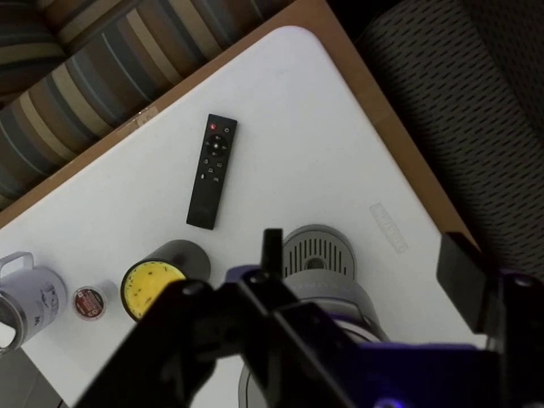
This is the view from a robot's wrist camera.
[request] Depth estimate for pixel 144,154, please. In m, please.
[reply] 0.583 metres
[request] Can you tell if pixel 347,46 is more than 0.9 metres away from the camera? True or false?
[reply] False
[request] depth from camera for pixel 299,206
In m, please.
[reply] 0.571 metres
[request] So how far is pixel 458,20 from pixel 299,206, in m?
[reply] 0.339 metres
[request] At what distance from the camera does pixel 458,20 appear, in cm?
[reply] 56.5 centimetres
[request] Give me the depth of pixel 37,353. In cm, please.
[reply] 65.7 centimetres
